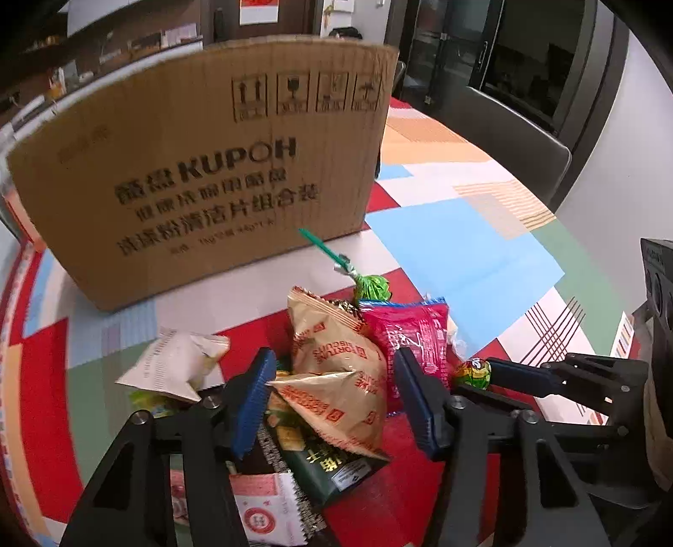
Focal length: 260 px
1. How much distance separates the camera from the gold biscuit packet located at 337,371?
Roughly 0.107 metres
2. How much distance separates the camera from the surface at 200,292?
Roughly 0.173 metres
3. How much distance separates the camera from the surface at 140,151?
Roughly 0.089 metres
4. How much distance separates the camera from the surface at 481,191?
Roughly 0.311 metres
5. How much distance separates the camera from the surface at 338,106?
Roughly 0.122 metres
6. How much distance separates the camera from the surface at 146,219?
Roughly 0.117 metres
